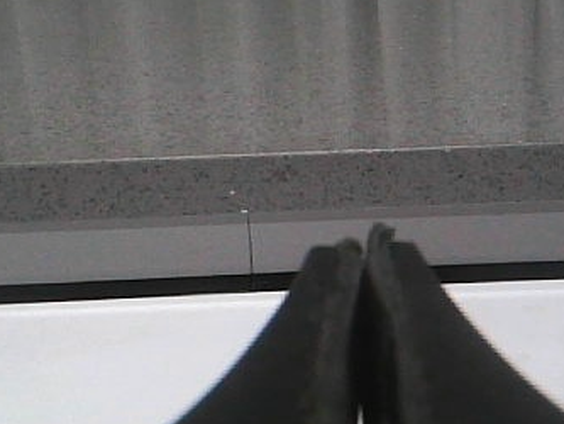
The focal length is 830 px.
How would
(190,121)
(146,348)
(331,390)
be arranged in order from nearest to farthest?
(331,390)
(146,348)
(190,121)

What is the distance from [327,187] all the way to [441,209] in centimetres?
7.4

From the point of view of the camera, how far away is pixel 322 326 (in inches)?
3.76

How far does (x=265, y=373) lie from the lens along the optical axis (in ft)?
0.28

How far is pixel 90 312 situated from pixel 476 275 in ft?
0.82

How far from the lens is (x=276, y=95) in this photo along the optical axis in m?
0.64

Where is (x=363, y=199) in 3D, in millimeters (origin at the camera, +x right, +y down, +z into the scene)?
(51, -8, 525)

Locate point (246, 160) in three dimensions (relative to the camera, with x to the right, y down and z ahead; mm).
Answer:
(-22, -32, 519)

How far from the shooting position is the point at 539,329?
1.627 ft

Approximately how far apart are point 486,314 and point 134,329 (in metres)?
0.21

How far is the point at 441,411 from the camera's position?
0.246ft

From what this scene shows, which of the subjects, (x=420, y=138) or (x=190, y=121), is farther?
(x=190, y=121)

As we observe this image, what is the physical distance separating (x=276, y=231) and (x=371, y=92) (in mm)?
155

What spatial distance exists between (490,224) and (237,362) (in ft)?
1.53

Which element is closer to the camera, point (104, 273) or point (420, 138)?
point (420, 138)

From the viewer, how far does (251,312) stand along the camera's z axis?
53.6 cm

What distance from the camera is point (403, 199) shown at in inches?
20.63

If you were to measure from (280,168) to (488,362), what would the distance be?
438 millimetres

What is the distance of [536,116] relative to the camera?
55.2cm

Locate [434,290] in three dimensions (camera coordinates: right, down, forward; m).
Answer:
(0.019, 0.010, 0.103)

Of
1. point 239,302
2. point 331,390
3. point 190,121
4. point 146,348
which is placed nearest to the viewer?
point 331,390

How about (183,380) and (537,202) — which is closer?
(183,380)

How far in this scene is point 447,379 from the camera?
0.265 ft
